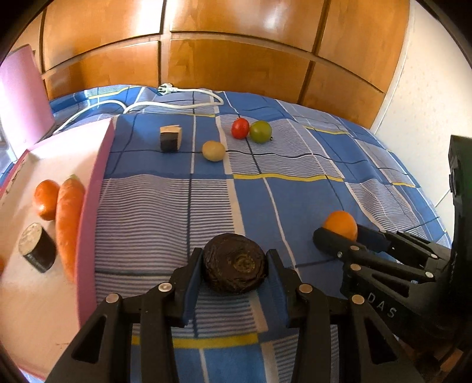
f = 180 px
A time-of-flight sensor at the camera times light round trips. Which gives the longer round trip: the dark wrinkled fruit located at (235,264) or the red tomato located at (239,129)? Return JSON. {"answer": "the red tomato"}
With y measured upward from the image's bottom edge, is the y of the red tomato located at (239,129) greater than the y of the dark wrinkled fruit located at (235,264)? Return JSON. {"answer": "yes"}
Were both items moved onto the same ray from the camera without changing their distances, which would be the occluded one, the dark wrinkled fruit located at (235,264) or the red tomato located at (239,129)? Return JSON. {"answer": "the red tomato"}
